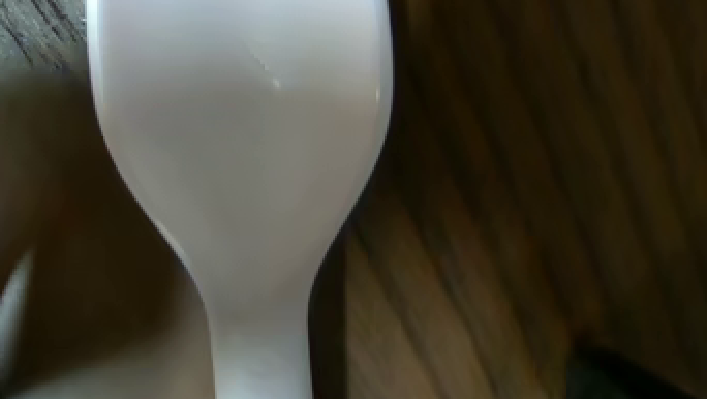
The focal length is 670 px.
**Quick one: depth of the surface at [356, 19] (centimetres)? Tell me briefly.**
It's roughly 7.6 cm from the lens.

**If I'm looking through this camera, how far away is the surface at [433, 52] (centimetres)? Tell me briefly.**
The depth is 8.1 cm.

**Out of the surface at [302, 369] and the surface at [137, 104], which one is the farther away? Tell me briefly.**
The surface at [302, 369], I'd say.

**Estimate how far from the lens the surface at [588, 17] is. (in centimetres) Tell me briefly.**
Roughly 8.2 cm.

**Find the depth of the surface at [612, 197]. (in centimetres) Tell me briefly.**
Around 9.2 cm.

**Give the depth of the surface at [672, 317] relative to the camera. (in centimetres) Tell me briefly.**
10.2 cm or so.

